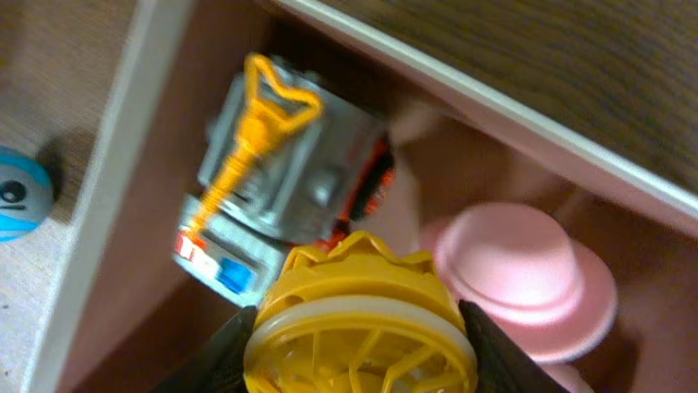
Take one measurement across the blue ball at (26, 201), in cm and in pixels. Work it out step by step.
Actual size ≈ 4.6 cm
Edge pixels: (26, 156), (26, 233)
Apparent size = 233 − 156 = 77 px
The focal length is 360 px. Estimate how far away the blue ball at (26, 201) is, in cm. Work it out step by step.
Distance = focal length × actual size ÷ apparent size = 360 × 4.6 ÷ 77 = 21.5 cm
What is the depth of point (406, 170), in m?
0.17
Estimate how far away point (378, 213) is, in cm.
17.1
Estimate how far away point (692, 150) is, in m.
0.14
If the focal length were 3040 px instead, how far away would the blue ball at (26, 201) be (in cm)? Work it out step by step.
Distance = focal length × actual size ÷ apparent size = 3040 × 4.6 ÷ 77 = 181.6 cm
